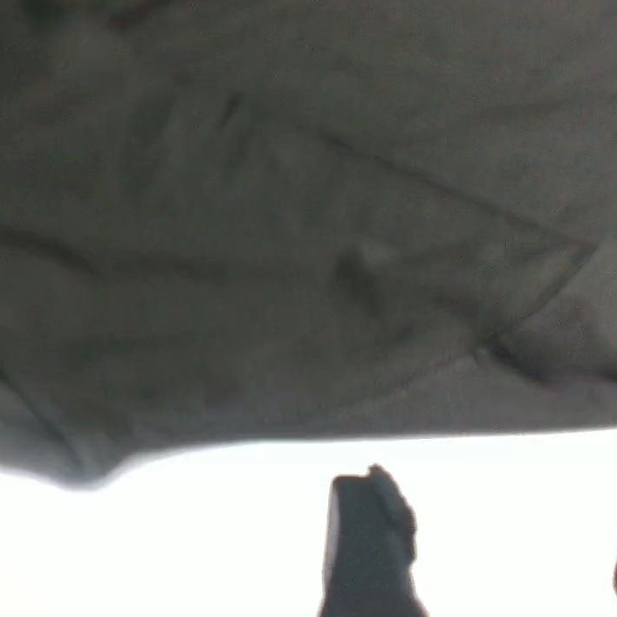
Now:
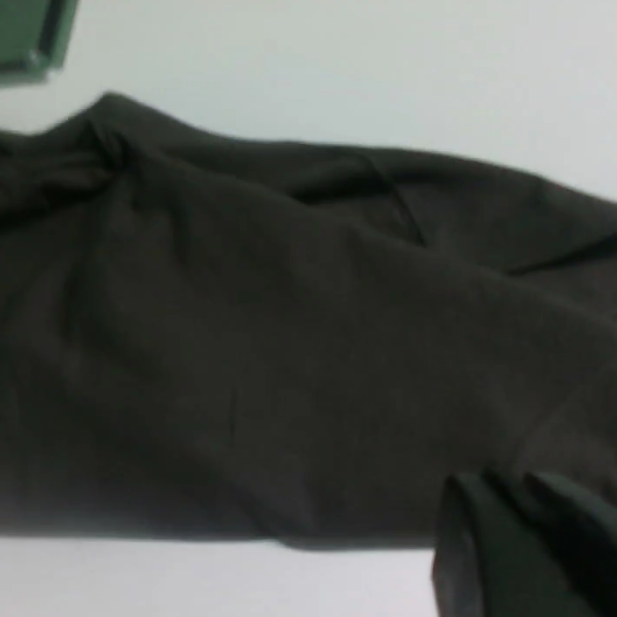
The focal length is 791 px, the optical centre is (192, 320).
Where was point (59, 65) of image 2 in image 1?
out of view
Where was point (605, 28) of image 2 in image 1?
out of view
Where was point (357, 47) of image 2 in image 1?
out of view
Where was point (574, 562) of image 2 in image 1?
on the gripper
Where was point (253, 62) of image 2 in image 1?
out of view
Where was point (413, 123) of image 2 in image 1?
out of view
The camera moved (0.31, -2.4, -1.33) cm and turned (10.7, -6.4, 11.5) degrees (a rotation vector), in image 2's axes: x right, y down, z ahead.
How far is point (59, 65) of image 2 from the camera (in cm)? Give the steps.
Same point in image 1: out of view, so can't triangulate
Depth by eye ≈ 51.4 cm
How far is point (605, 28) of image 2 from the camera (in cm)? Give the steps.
Same point in image 1: out of view, so can't triangulate
Depth by eye ≈ 42.7 cm
